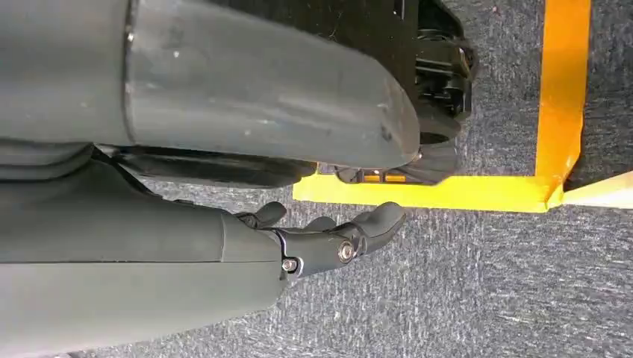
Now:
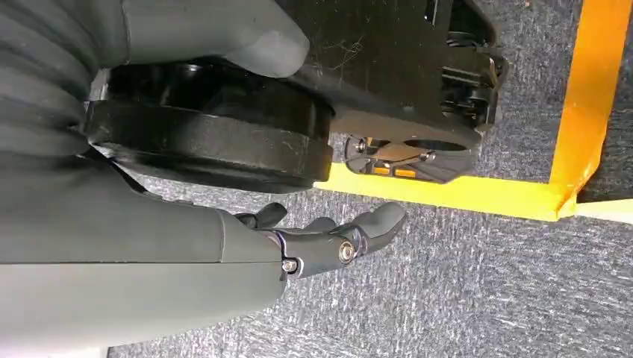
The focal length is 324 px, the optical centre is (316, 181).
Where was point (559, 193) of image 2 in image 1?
[546, 184]
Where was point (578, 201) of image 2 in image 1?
[565, 189]
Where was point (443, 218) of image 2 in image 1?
[437, 219]
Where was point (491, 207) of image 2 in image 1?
[482, 204]
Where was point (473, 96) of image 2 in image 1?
[448, 86]
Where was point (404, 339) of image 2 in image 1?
[411, 346]
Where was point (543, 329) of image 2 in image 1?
[547, 321]
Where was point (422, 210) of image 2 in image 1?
[416, 213]
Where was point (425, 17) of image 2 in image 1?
[394, 12]
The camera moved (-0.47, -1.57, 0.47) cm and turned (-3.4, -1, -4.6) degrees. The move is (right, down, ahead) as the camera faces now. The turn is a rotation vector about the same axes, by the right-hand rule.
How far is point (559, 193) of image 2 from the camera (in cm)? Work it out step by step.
Match in image 1: (546, 184)
Lens distortion: small
Without the rotation = (546, 184) rotated by (3.4, 1, 4.6) degrees = (554, 184)
Parallax in y = 184 - 193 = -9 px, too small to triangulate
Estimated depth: about 56.0 cm
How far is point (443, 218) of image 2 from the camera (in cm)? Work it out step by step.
Match in image 1: (437, 219)
Lens distortion: small
Without the rotation = (437, 219) rotated by (3.4, 1, 4.6) degrees = (440, 210)
Parallax in y = 210 - 218 = -8 px, too small to triangulate
Estimated depth: about 64.4 cm
